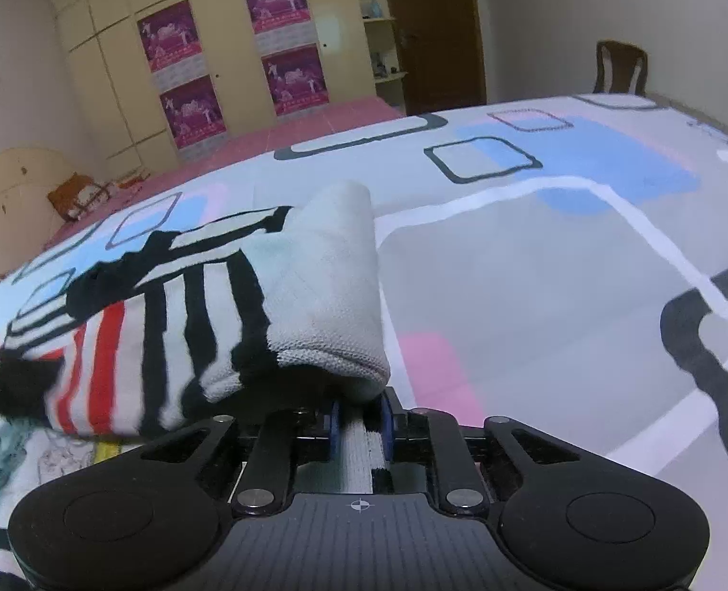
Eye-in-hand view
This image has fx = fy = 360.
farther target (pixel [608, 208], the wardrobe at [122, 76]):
The wardrobe at [122, 76].
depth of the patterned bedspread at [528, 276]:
0.19 m.
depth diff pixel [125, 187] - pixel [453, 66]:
-0.47 m.
